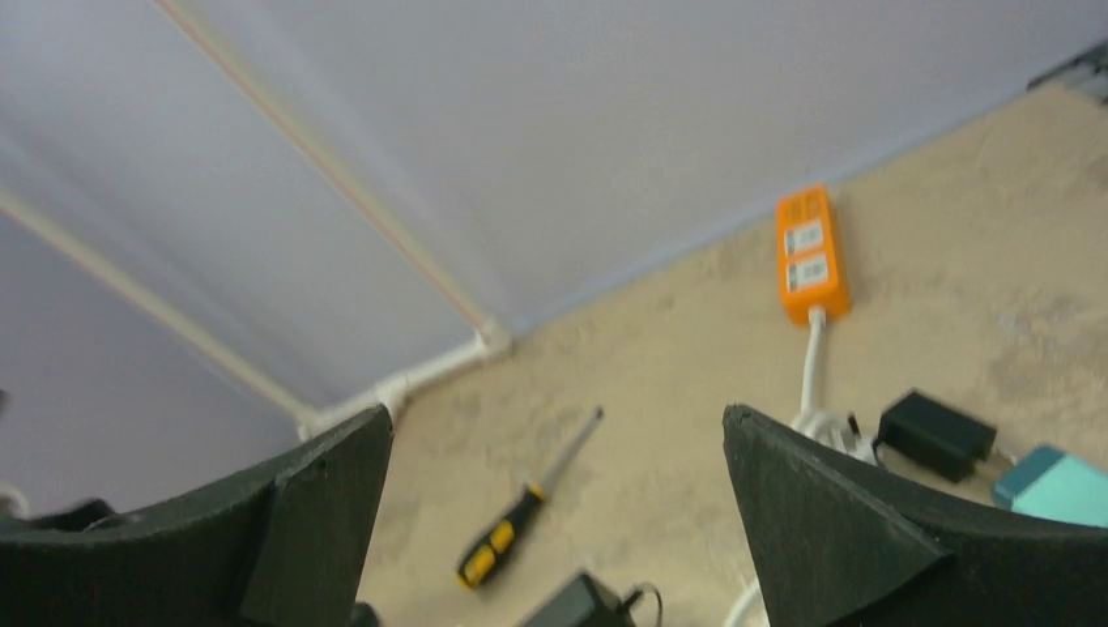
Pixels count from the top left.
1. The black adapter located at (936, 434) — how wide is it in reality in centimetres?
3.7 centimetres or so.
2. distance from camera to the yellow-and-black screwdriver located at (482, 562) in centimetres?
Its depth is about 47.2 centimetres.
